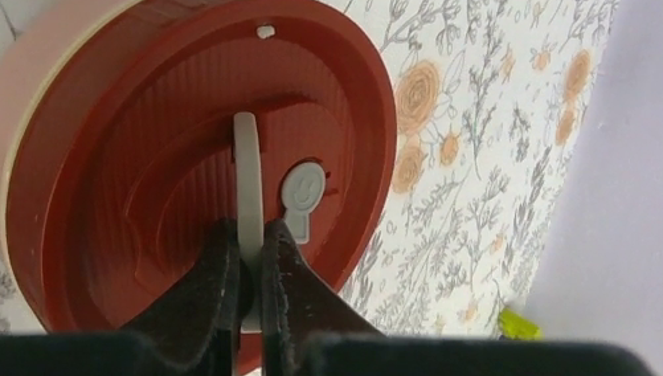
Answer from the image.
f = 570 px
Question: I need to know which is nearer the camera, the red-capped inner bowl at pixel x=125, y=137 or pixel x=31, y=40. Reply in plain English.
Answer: Of the red-capped inner bowl at pixel x=125, y=137 and pixel x=31, y=40, the one in front from the camera's view is the red-capped inner bowl at pixel x=125, y=137.

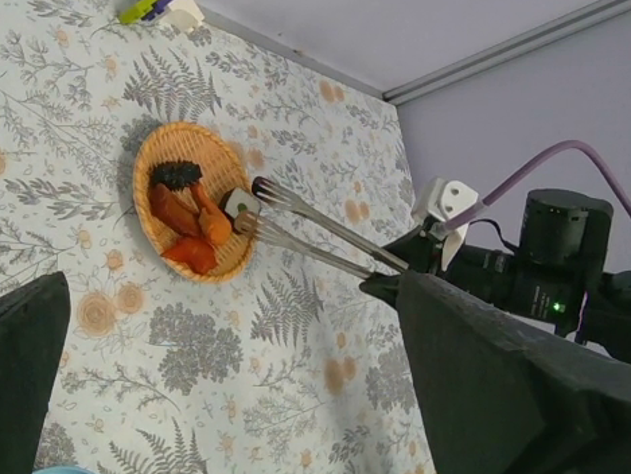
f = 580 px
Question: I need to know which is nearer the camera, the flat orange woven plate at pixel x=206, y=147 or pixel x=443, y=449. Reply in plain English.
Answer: Of the flat orange woven plate at pixel x=206, y=147 and pixel x=443, y=449, the one in front from the camera's view is pixel x=443, y=449.

